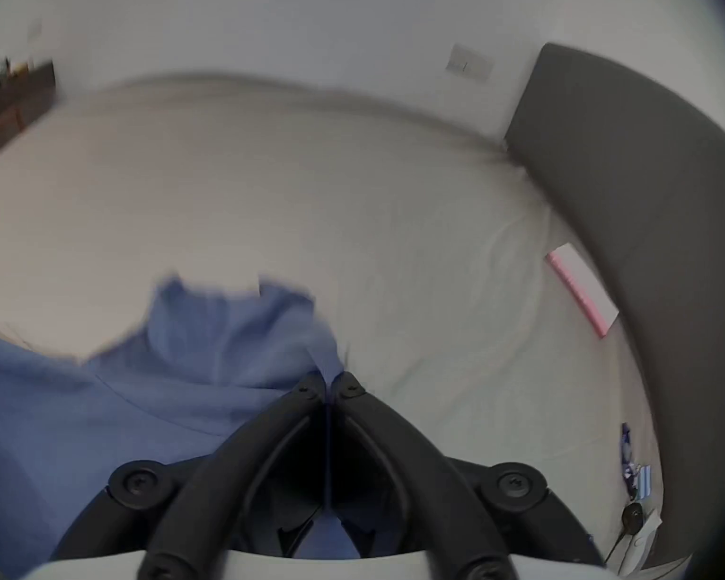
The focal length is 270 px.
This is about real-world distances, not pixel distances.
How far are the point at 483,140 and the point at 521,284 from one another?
0.782 metres

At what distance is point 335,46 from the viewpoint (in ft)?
2.224

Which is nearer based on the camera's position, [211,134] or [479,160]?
[211,134]

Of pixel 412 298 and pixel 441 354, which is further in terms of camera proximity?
pixel 412 298

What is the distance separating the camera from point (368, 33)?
644 millimetres

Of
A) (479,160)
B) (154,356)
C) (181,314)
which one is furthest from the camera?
(479,160)

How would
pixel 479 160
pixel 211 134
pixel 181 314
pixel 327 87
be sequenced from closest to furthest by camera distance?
pixel 181 314, pixel 211 134, pixel 479 160, pixel 327 87

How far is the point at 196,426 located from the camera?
0.586 feet

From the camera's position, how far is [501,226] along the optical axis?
50.3 centimetres

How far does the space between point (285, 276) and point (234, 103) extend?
662mm

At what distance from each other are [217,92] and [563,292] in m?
1.111

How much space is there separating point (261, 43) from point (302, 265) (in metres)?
0.947

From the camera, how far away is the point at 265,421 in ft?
0.244

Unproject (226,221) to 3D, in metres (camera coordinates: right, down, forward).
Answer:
(-0.187, -0.092, 0.329)

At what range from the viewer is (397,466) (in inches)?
2.34

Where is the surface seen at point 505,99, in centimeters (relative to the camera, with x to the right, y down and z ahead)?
(62.3, -75.1, 82.2)

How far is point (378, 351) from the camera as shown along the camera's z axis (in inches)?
11.08

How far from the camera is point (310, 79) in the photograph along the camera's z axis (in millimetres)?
776

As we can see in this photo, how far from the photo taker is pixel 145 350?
19.7 centimetres

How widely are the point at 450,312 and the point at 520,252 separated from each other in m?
0.254

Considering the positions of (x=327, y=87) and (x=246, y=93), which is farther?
(x=327, y=87)

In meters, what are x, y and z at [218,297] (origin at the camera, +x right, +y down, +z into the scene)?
(-0.150, 0.011, 0.253)

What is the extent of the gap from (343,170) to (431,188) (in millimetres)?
184
